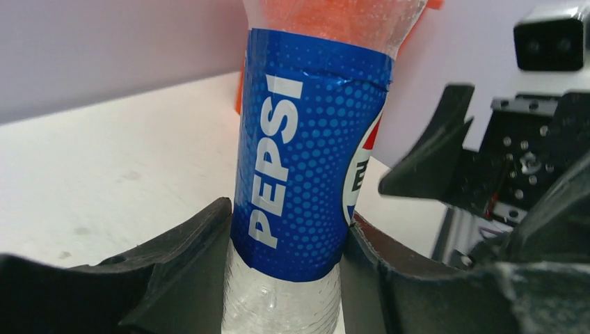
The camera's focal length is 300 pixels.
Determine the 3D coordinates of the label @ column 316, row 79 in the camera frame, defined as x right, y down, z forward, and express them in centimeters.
[0.6, -2.4, 7.8]
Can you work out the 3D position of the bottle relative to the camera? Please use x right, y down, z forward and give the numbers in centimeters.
[0.8, -3.2, 7.6]
